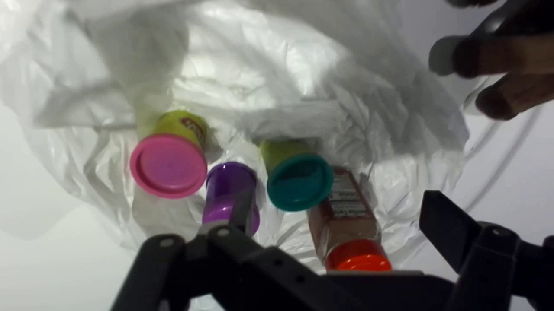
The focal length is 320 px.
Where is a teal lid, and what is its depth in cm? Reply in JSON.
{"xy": [301, 177], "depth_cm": 23.8}
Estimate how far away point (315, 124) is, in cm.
26.2
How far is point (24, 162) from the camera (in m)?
0.265
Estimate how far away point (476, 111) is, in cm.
28.3
